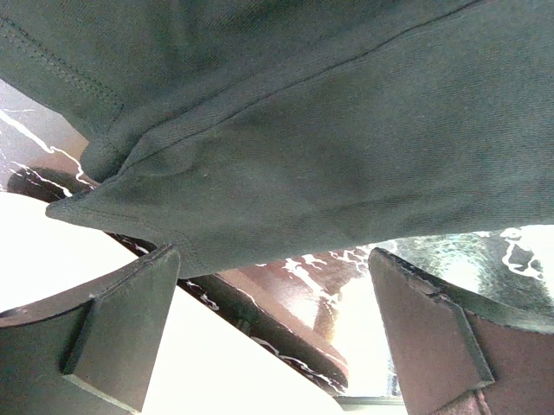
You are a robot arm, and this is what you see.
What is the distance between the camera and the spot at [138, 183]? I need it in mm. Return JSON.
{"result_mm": 142}
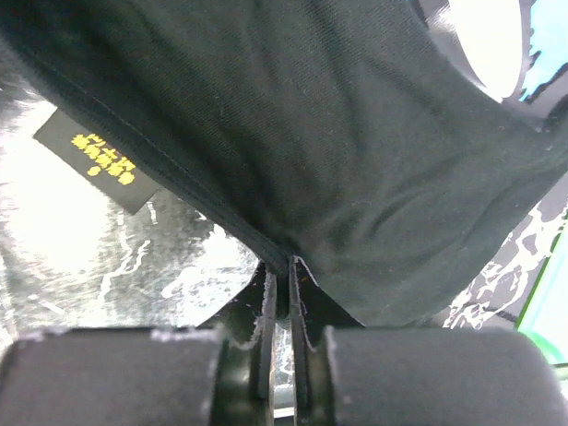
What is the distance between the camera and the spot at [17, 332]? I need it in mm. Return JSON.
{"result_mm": 158}
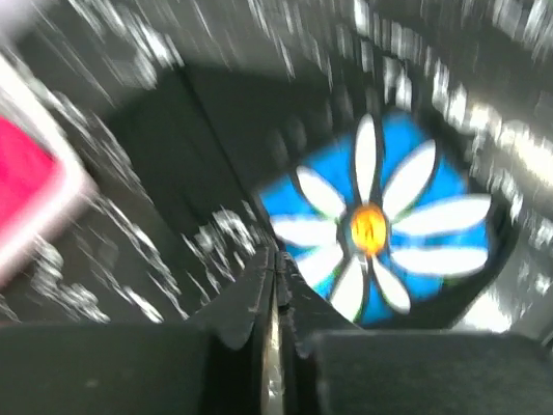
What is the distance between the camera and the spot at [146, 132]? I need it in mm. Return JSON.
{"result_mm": 491}
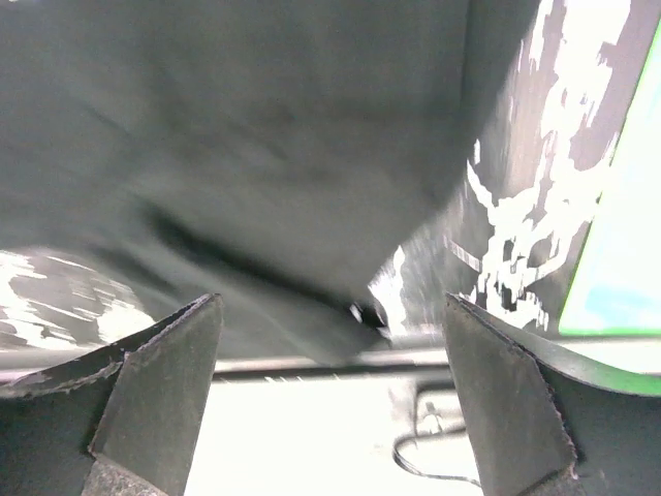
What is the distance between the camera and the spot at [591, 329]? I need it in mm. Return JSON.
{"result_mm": 269}
